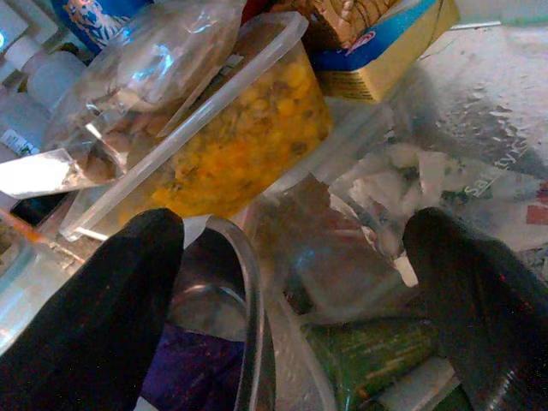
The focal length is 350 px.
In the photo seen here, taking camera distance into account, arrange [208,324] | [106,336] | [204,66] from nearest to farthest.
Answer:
[106,336]
[204,66]
[208,324]

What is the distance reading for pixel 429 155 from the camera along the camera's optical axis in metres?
0.217

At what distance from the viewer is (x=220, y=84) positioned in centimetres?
17.3

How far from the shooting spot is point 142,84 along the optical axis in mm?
161

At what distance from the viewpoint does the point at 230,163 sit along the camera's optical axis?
19.8 cm

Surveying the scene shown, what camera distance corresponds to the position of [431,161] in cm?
21.6

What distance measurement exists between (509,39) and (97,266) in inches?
8.45

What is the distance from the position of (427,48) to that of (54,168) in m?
0.221

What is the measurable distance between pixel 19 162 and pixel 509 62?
25.9 cm

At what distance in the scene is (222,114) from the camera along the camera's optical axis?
18.0cm

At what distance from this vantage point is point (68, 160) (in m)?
0.166

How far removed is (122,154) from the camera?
17.3 centimetres

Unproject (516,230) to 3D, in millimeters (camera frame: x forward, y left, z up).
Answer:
(165, -116, -15)

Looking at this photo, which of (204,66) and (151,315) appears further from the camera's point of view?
(204,66)

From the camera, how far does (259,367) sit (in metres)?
0.081

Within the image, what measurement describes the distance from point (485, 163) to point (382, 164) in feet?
0.191

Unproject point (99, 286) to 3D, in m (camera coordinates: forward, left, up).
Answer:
(0.061, 0.031, -0.015)

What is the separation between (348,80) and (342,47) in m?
0.019

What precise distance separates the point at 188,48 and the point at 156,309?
125mm

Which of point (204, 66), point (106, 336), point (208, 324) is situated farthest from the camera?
point (208, 324)

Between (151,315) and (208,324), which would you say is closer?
(151,315)

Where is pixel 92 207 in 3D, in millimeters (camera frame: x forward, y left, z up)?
(183, 95, -4)
